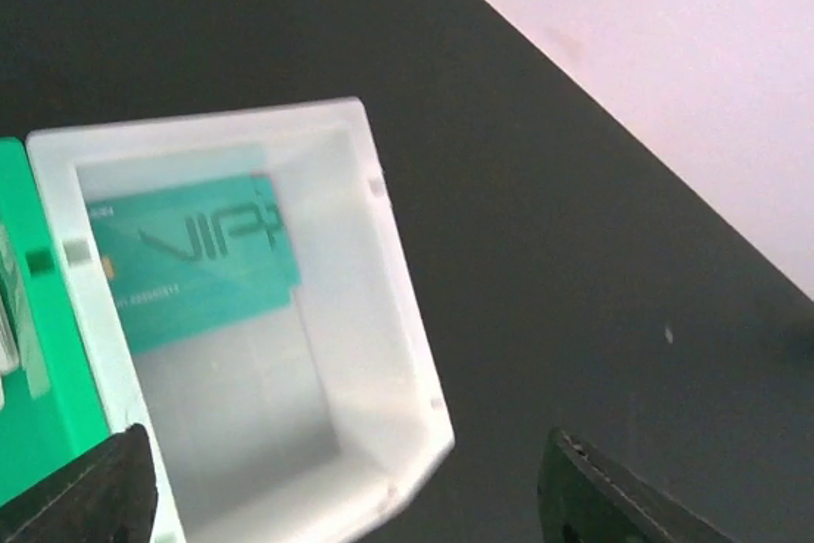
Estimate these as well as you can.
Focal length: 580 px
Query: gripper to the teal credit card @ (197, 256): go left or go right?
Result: Left
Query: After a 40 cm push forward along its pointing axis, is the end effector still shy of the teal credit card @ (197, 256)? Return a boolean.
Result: False
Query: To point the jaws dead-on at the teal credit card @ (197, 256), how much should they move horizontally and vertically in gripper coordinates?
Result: Left: 6.7 cm / down: 3.5 cm
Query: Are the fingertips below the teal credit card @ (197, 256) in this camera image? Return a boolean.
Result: True
